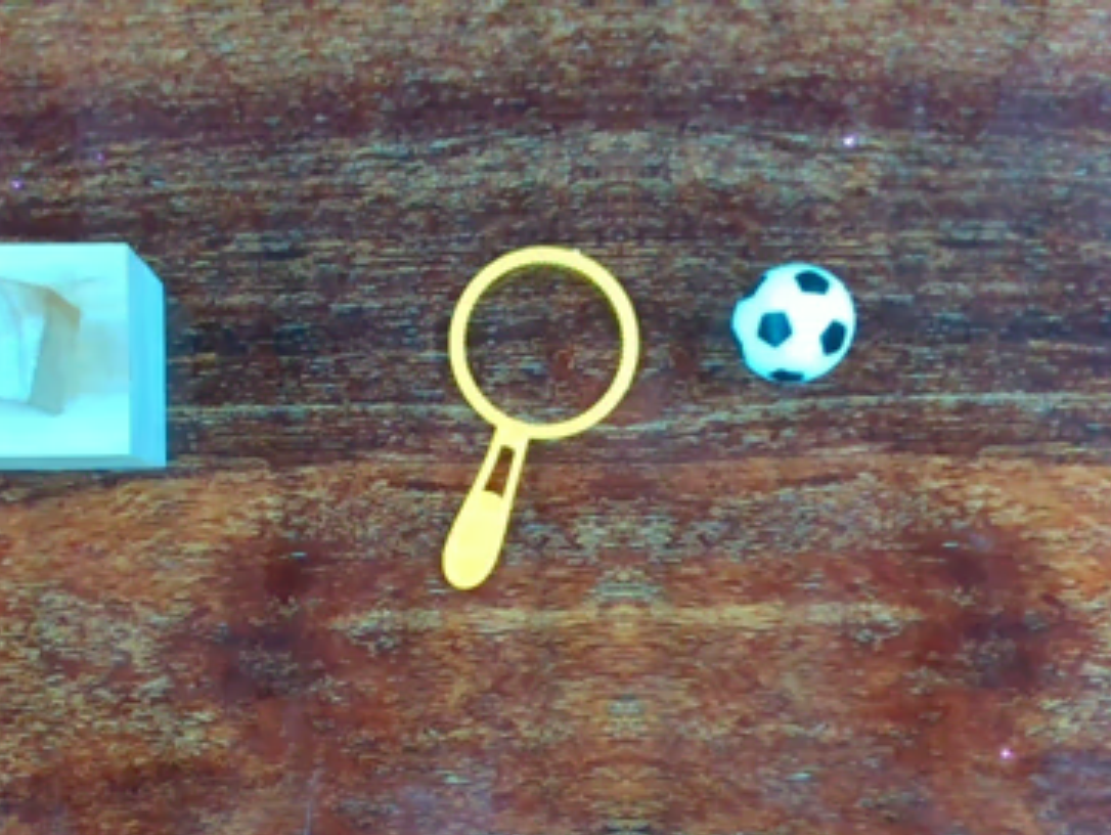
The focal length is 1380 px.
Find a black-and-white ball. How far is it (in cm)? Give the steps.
Position in the image: (796, 311)
Endpoints: (751, 368), (840, 279)
Apparent size = √((840 − 751)² + (368 − 279)²) = 126 px
Real size ≈ 3.5 cm
Distance from the camera = focal length × real size / apparent size = 1380 × 3.5 / 126 = 38.3 cm
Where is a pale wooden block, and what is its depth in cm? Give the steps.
Position in the image: (32, 317)
Endpoints: (35, 247), (35, 468)
Apparent size = 468 − 247 = 221 px
Real size ≈ 5.8 cm
Distance from the camera = focal length × real size / apparent size = 1380 × 5.8 / 221 = 36.2 cm
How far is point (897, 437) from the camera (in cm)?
43.0
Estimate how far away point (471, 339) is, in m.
0.427
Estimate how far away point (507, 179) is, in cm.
42.7
